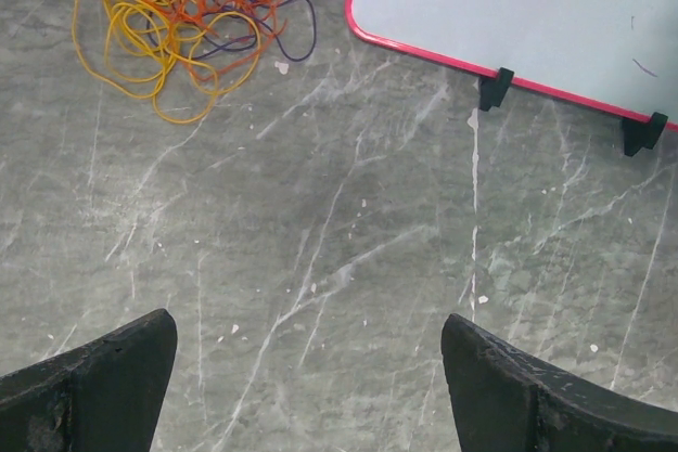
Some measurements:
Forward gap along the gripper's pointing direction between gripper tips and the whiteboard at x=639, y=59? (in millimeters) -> Around 309 millimeters forward.
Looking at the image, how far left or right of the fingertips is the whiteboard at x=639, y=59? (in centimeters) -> Looks like 27.2 centimeters right.
